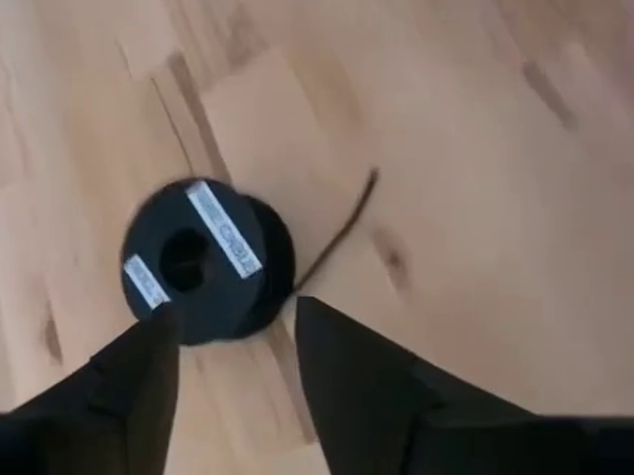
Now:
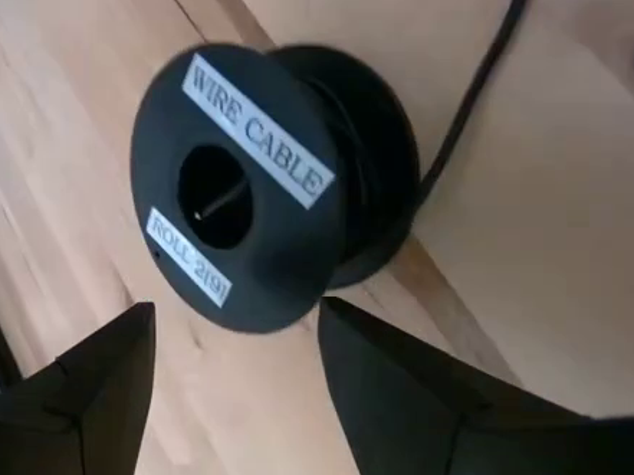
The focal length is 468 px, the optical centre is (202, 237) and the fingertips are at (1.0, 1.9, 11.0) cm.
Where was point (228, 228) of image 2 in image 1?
[184, 280]
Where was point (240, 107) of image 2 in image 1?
[221, 217]
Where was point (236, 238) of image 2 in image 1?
[190, 286]
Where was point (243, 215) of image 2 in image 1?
[198, 276]
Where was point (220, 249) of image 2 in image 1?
[177, 291]
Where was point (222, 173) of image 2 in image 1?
[190, 248]
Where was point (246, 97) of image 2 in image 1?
[226, 213]
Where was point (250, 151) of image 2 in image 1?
[220, 242]
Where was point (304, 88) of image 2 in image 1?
[257, 219]
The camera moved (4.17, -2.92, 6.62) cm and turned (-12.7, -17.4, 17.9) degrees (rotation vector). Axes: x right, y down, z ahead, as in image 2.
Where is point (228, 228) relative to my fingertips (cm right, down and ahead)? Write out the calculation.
In image 1: (184, 280)
Lens distortion: small
Corrected for the turn = (184, 280) rotated by (12.7, 17.4, -17.9) degrees = (326, 157)
Parallax in x = 326 - 228 = 98 px
Pixels from centre = 326 - 202 = 124 px
Depth = (focal length * move right - pixels from centre * move ahead) / parallax = (468 * 4.17 - 124 * 6.62) / 98 = (1951.56 - 820.88) / 98 = 1130.68 / 98 = 11.5 cm
Right of the camera = (x - centre x) * depth / focal length = (228 - 202) * 11.5 / 468 = 0.6 cm
Down from the camera = (y - centre y) * depth / focal length = (228 - 237) * 11.5 / 468 = -0.2 cm
Offset = (right, down, depth) - fingertips = (0.6, -0.2, 11.5) - (1.0, 1.9, 11.0) = (-0.4, -2.1, 0.5) cm
Between the fingers? no
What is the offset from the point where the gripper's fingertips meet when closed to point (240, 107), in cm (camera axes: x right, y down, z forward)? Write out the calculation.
In image 1: (221, 217)
Lens distortion: small
Corrected for the turn = (221, 217) rotated by (12.7, 17.4, -17.9) degrees = (346, 78)
Parallax in x = 346 - 240 = 106 px
Pixels from centre = 346 - 202 = 144 px
Depth = (focal length * move right - pixels from centre * move ahead) / parallax = (468 * 4.17 - 144 * 6.62) / 106 = (1951.56 - 953.28) / 106 = 998.28 / 106 = 9.4 cm
Right of the camera = (x - centre x) * depth / focal length = (240 - 202) * 9.4 / 468 = 0.8 cm
Down from the camera = (y - centre y) * depth / focal length = (107 - 237) * 9.4 / 468 = -2.6 cm
Offset = (right, down, depth) - fingertips = (0.8, -2.6, 9.4) - (1.0, 1.9, 11.0) = (-0.2, -4.5, -1.6) cm
Between the fingers? no
